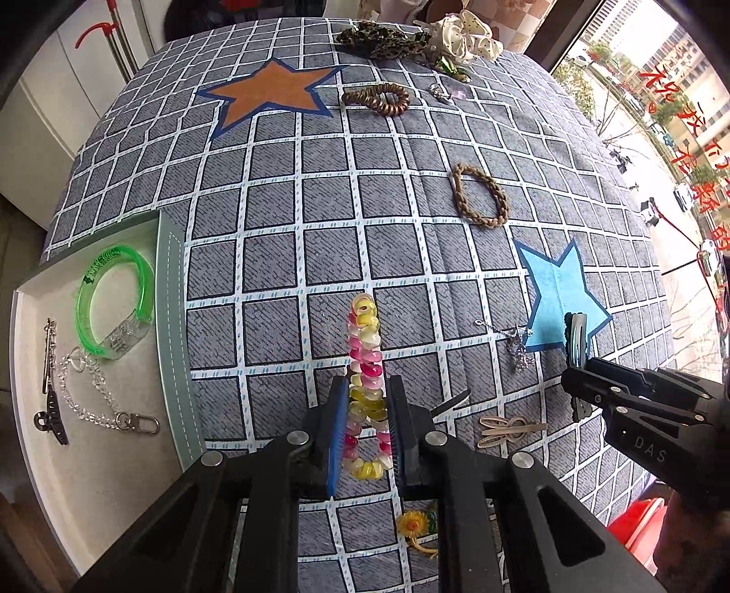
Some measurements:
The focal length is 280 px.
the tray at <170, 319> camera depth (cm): 12.8
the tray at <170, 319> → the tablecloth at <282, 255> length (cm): 7.9
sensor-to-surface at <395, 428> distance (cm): 8.8
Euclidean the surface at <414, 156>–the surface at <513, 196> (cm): 9.4
